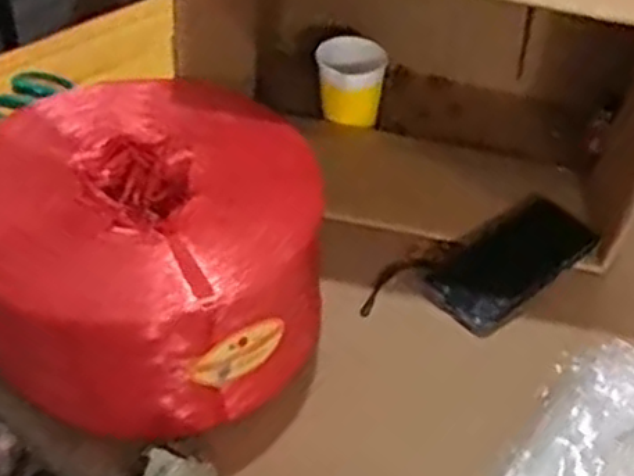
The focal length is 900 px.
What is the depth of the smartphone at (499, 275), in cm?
82.2
